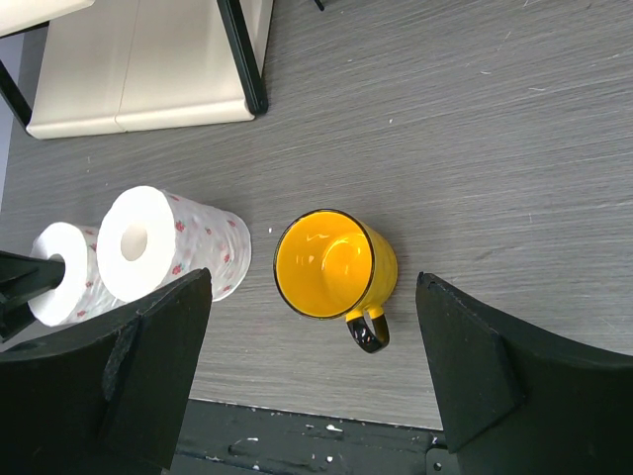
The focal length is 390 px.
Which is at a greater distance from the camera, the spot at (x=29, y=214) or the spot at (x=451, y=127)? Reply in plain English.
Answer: The spot at (x=29, y=214).
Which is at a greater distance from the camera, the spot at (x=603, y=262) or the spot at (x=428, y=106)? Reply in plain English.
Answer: The spot at (x=428, y=106).
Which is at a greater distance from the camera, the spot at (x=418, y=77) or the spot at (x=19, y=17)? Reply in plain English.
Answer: The spot at (x=418, y=77).
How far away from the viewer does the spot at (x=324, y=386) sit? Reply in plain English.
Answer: Maybe 14.9 inches.
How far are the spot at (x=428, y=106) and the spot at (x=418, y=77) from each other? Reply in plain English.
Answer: roughly 1.3 inches
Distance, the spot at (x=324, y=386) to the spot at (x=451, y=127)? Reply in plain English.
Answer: Roughly 10.9 inches in a straight line.
